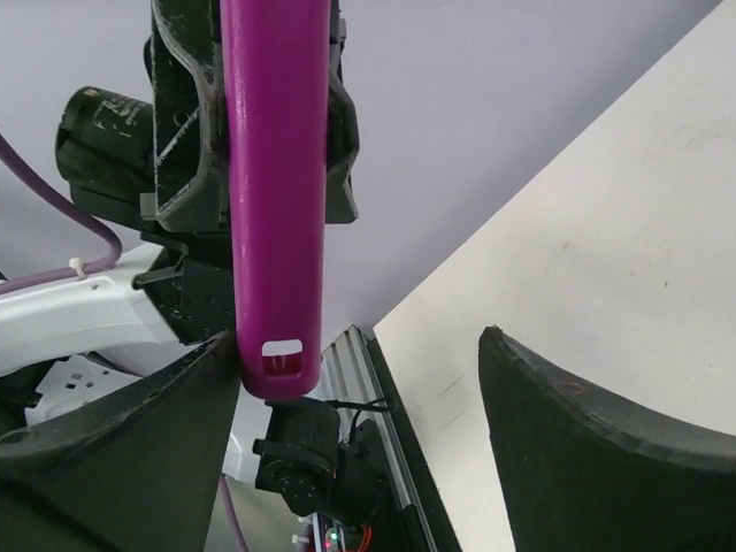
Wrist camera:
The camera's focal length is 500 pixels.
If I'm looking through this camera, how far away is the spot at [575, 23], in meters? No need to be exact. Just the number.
0.67
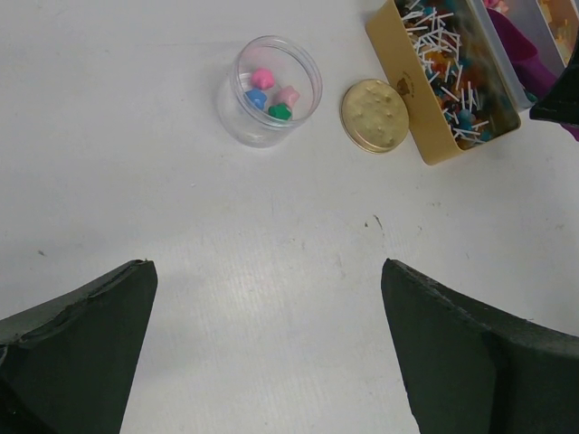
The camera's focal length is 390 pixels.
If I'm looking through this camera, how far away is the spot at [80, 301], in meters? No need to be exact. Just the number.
0.10
